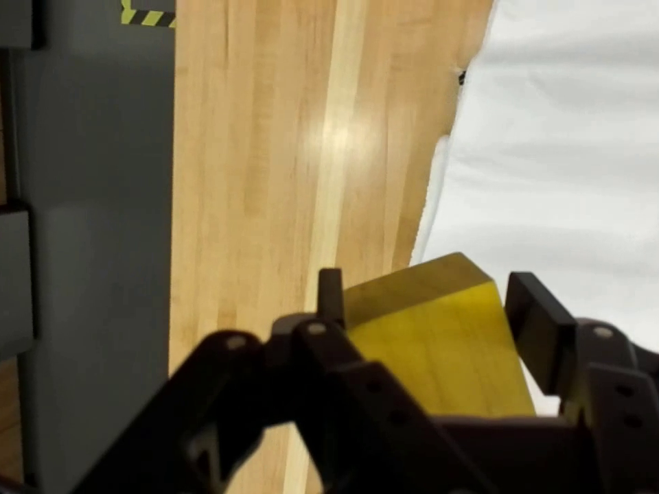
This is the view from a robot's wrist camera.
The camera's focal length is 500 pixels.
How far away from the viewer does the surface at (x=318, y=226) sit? I'd estimate 1.5 ft.
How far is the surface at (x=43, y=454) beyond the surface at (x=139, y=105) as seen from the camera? I'd say 3.2 ft.
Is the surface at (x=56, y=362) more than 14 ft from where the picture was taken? nope
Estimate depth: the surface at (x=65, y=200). Maybe 7.7 ft.
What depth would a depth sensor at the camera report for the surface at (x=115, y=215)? Estimated at 7.2 ft.
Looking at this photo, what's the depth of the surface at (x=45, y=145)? Close to 7.6 ft.
